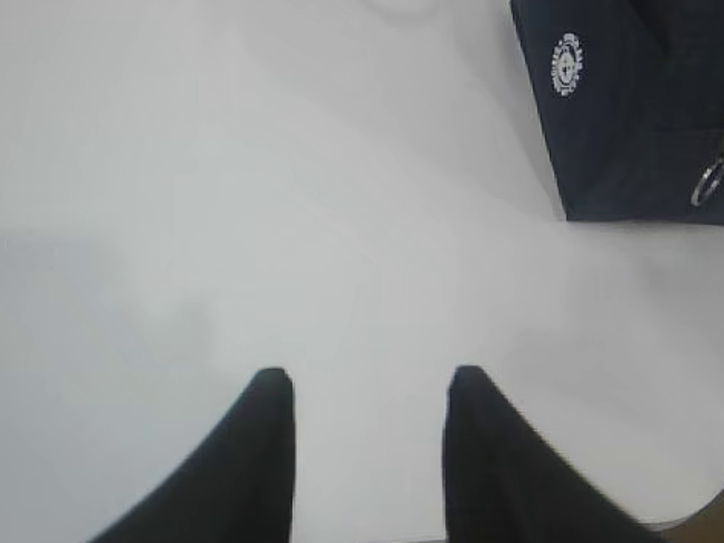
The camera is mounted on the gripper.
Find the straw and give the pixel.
not visible
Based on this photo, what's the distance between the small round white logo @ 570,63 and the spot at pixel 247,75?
approx. 21cm
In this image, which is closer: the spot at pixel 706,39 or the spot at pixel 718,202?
the spot at pixel 706,39
